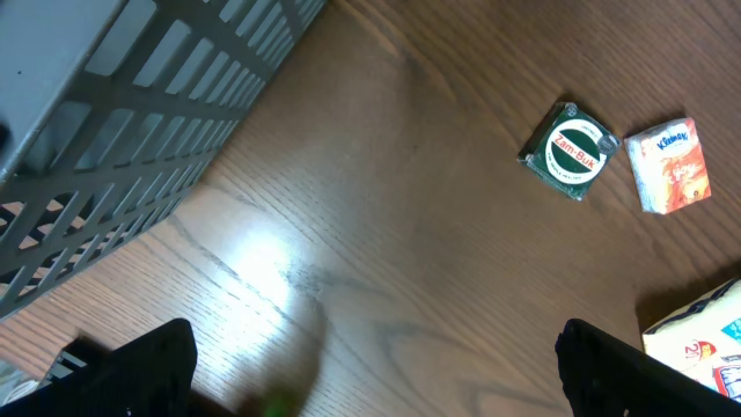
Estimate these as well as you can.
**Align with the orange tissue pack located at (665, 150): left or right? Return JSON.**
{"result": "right"}

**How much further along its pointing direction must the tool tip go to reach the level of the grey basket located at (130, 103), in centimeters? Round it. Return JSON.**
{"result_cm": 7}

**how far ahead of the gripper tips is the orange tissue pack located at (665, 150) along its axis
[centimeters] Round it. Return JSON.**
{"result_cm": 24}

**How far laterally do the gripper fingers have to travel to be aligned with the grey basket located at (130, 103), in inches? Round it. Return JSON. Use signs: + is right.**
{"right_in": -3}

